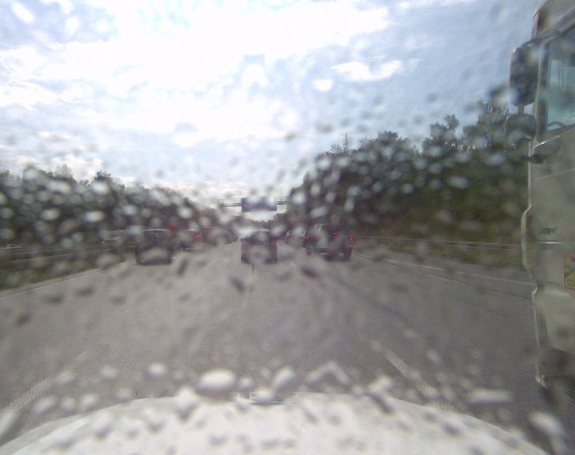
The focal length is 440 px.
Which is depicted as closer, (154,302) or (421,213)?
(154,302)

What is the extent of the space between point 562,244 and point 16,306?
379 inches

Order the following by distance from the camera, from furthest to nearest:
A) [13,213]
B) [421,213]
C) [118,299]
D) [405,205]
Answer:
[13,213] > [405,205] > [421,213] > [118,299]

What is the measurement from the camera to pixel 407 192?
54.0 m

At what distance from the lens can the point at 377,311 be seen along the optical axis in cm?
807

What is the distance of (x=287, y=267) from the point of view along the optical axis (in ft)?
57.9

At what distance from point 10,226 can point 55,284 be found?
186 ft

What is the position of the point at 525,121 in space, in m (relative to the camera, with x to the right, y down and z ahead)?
(1.55, -0.69, 2.98)

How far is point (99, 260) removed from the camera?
1896 cm

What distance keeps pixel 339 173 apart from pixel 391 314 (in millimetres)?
70191

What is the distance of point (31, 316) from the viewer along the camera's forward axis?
25.1 feet

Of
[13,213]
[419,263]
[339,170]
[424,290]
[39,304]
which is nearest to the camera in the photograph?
[39,304]

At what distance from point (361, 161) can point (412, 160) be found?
6.17 m

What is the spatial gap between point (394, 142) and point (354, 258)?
1398 inches

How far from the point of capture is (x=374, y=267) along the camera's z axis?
55.4ft

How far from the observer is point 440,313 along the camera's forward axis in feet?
26.0

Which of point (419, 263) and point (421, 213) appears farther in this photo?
point (421, 213)

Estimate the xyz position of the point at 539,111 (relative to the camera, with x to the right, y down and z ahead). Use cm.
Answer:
(167, -76, 304)

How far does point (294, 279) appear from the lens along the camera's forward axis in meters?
13.2

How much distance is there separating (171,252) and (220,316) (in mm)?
13461

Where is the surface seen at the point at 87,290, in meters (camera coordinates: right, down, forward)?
(-5.29, 1.65, 11.19)

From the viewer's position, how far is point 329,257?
2158 cm

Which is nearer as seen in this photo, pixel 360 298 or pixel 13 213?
pixel 360 298
